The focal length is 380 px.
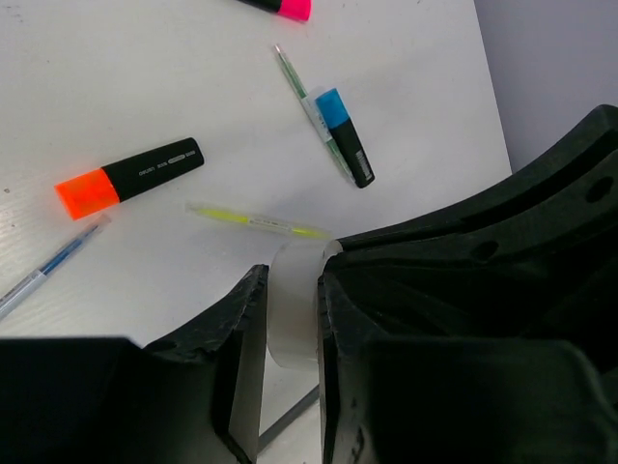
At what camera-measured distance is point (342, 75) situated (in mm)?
400

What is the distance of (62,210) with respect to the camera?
0.260m

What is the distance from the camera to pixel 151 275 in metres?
0.295

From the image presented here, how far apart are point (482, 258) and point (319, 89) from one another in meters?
0.311

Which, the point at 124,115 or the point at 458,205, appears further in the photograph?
the point at 124,115

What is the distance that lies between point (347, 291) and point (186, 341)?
8.7cm

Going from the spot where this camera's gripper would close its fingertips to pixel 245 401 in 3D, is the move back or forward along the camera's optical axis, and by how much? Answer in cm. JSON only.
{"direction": "back", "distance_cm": 4.7}

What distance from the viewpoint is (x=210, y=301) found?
32.4 cm

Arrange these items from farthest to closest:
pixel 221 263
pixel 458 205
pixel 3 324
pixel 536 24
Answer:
pixel 536 24
pixel 221 263
pixel 3 324
pixel 458 205

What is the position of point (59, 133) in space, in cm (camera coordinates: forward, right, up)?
(25.8, -17.1, 7.0)

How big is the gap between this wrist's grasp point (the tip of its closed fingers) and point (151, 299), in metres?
0.190

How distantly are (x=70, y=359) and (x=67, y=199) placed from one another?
0.259 m

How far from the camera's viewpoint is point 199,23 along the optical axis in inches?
12.24

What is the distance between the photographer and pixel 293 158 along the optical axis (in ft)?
1.205

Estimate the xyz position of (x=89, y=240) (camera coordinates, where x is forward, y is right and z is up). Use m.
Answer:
(0.270, -0.157, -0.003)

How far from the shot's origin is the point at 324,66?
386 mm

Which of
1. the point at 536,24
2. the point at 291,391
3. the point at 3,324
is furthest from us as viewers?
the point at 536,24

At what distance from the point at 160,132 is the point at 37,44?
92 mm

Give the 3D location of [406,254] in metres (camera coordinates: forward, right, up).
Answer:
(0.136, 0.035, -0.007)

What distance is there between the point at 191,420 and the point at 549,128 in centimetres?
67.5

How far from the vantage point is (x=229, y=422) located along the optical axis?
0.083 meters

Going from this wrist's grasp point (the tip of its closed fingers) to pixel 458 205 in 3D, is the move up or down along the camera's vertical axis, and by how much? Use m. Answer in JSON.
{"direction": "up", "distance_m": 0.028}

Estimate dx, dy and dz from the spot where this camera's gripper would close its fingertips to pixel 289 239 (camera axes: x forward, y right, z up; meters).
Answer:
(0.218, -0.013, 0.013)

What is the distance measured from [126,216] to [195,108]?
0.103 meters

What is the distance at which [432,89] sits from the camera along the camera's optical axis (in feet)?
1.595

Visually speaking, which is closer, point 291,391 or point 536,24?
point 291,391

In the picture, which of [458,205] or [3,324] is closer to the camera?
[458,205]
